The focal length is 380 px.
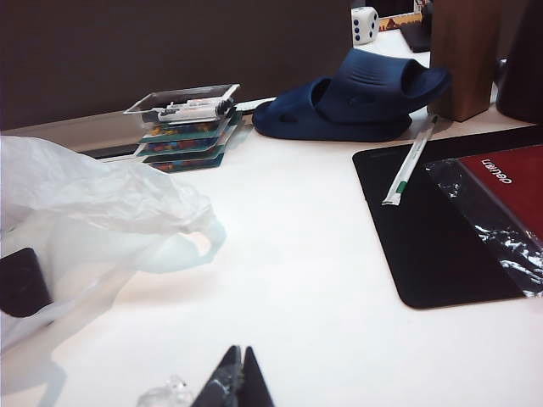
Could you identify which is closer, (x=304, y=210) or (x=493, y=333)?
(x=493, y=333)

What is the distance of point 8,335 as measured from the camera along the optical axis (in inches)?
12.88

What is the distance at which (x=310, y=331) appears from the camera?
1.031ft

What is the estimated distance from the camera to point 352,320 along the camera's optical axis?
0.32 meters

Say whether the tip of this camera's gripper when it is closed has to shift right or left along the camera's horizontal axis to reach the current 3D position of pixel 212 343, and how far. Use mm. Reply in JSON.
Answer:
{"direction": "left", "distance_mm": 44}

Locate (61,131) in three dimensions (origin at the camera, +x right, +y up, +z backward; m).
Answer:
(-0.432, 0.142, -0.781)

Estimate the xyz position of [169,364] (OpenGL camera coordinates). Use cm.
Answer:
(-8.6, -13.0, -31.2)

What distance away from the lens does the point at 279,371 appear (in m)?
0.29

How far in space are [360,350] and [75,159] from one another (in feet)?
1.35

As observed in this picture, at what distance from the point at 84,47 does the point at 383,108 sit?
0.56m

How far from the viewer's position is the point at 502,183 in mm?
425

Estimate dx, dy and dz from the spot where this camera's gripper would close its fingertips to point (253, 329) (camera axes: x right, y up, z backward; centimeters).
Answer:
(-1.1, -7.0, -23.0)

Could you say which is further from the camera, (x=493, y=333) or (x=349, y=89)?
(x=349, y=89)

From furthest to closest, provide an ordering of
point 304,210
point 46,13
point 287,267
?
1. point 46,13
2. point 304,210
3. point 287,267

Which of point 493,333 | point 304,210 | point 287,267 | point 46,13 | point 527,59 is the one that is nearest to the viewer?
point 493,333

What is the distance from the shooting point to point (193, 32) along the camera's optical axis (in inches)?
27.60

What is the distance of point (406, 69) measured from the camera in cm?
54.8

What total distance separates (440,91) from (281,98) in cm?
25.3

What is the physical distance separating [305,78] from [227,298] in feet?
1.69

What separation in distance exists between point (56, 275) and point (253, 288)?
0.24 meters

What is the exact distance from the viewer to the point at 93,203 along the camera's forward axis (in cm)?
37.5

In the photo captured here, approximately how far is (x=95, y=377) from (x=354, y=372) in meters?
0.21

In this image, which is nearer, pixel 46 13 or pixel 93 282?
pixel 93 282

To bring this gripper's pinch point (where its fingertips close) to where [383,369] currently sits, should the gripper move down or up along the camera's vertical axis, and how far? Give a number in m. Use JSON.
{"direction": "down", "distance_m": 0.082}

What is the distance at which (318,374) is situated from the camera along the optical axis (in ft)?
0.93

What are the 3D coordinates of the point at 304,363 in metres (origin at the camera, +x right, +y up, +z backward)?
(0.021, -0.121, -0.291)

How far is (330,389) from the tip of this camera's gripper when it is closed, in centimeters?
20.4
